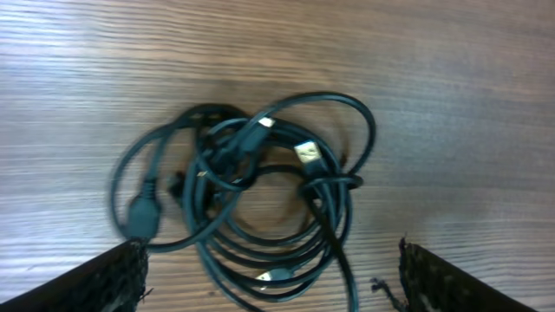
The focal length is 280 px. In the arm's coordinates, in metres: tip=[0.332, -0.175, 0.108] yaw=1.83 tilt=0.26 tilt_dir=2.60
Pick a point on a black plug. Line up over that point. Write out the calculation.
Black plug: pixel (145, 207)
Spot straight below the gripper: (248, 167)
Offset right in the image ≈ -0.067 m
Offset up in the image ≈ -0.024 m
Image right, in the arm's axes = (cos(yaw), sin(yaw)) = (cos(1.83), sin(1.83)) = (-0.256, 0.967)
Image up, in the arm's axes = (-sin(yaw), cos(yaw)) = (-0.967, -0.256)
Move = offset right × image right + offset up × image up = -0.067 × (-0.256, 0.967) + (-0.024) × (-0.967, -0.256) = (0.040, -0.059) m
Goal = tip + move = (0.332, -0.175) + (0.040, -0.059) = (0.372, -0.234) m
Length of the move = √(0.040² + (-0.059)²) = 0.071 m
Lined up already (within 0.02 m)? 0.071 ≥ 0.02, so no
